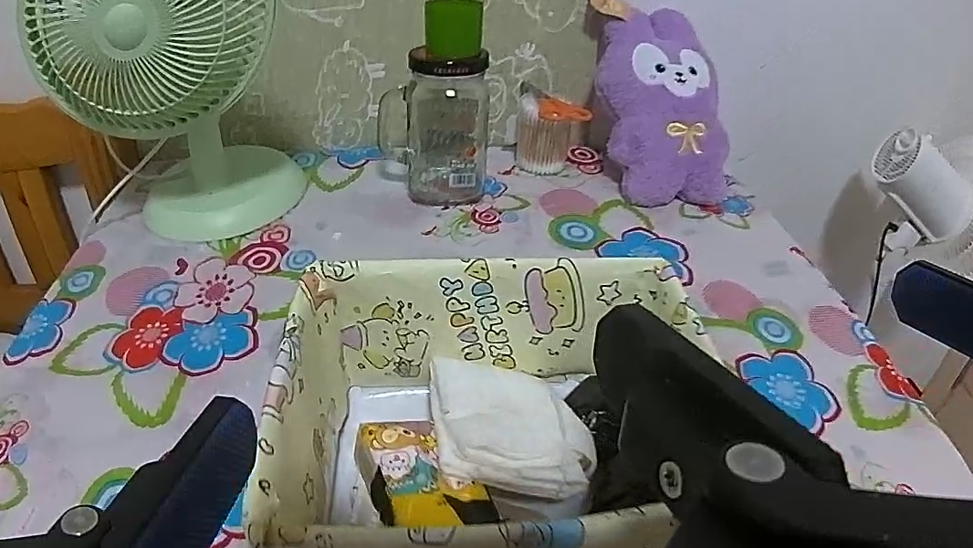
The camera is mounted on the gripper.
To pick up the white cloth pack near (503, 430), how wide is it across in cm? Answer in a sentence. The width of the white cloth pack near (503, 430) is 8.0 centimetres.
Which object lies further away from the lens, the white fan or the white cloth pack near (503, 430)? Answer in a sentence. Between the white fan and the white cloth pack near (503, 430), the more distant from the lens is the white fan.
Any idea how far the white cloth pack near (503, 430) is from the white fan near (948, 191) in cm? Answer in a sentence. The white fan near (948, 191) lies at a distance from the white cloth pack near (503, 430) of about 70.4 centimetres.
